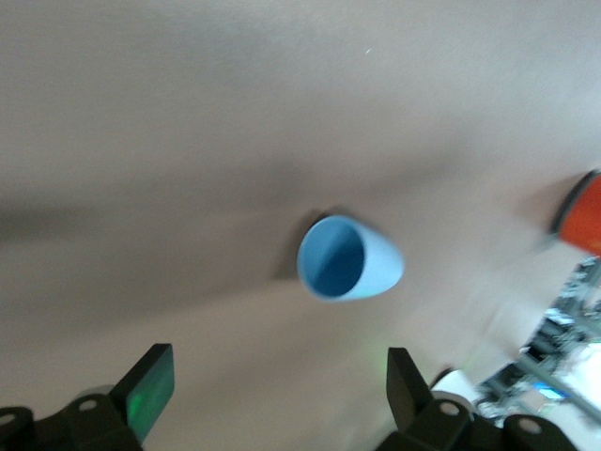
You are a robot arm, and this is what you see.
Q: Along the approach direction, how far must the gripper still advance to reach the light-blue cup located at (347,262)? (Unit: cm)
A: Approximately 23.5 cm
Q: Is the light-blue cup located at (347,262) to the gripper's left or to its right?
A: Right
